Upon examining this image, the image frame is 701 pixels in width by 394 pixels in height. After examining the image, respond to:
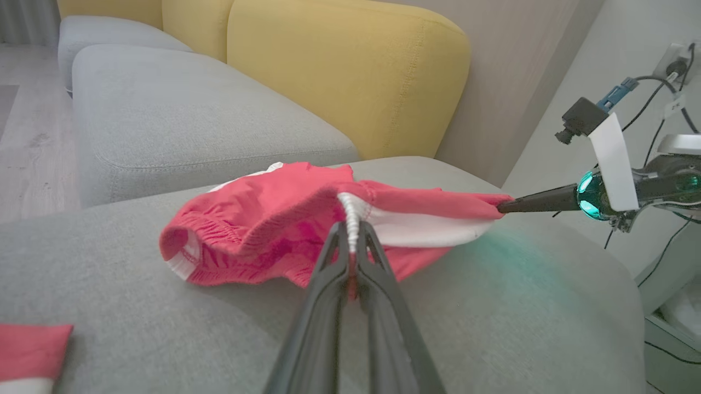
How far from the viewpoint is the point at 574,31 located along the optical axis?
68.3 cm

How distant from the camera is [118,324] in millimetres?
163

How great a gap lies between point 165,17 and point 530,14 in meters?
2.293

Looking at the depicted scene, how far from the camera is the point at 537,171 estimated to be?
3.190ft

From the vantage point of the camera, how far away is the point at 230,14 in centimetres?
122.3

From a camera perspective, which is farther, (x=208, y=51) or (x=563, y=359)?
(x=208, y=51)

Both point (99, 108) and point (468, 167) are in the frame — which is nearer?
point (99, 108)

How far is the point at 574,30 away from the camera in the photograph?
68.4cm

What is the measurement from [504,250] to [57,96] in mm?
2053

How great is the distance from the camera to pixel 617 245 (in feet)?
2.762

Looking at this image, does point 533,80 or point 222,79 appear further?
point 222,79

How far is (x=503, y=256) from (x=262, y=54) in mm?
1141

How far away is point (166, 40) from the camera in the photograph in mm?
1374

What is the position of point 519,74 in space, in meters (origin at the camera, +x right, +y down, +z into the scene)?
(0.475, -0.380, 0.732)

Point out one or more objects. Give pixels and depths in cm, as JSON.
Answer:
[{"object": "yellow backrest", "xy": [350, 70], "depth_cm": 74.8}]

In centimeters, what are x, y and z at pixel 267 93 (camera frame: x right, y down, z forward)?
(-26.3, -36.7, 84.4)

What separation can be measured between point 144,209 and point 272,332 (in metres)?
0.194

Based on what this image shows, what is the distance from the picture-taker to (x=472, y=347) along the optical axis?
22.5 centimetres
